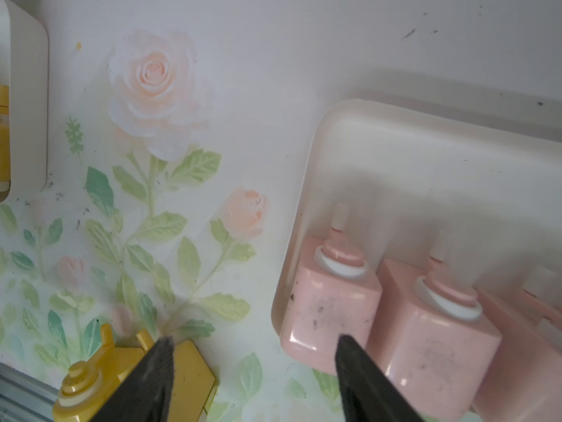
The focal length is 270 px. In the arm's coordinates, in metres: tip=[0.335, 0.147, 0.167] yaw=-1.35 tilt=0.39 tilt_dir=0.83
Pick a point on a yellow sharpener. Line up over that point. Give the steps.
Yellow sharpener: at (94, 376)
Where the gripper would land: (291, 240)
Offset right in the picture: about -0.179 m
Offset up in the picture: about -0.132 m
Picture right, in the arm's axes = (cos(yaw), sin(yaw)) = (cos(-1.35), sin(-1.35)) = (0.219, -0.976)
Picture up, in the arm's axes = (-sin(yaw), cos(yaw)) = (0.976, 0.219)
Move = offset right * picture right + offset up * picture up = -0.179 * (0.219, -0.976) + (-0.132) * (0.976, 0.219) = (-0.168, 0.146) m
Goal = tip + move = (0.335, 0.147) + (-0.168, 0.146) = (0.167, 0.293) m
Length of the move = sqrt((-0.168)^2 + 0.146^2) = 0.223 m
Already lined up (within 0.02 m)? 0.223 >= 0.02, so no
